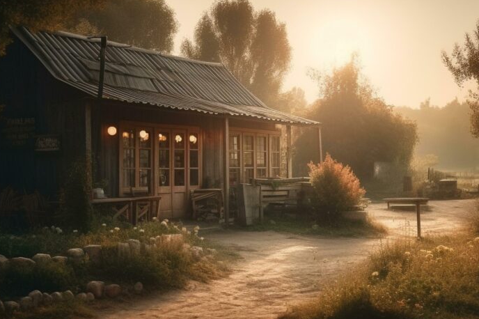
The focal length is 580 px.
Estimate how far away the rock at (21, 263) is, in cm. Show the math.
Endpoints: (10, 263), (35, 263)
True size: about 33.1 cm
Apparent size = 35 - 10 = 25 px
Distance from the camera = focal length * true size / apparent size = 580 * 33.1 / 25 = 767.9 cm
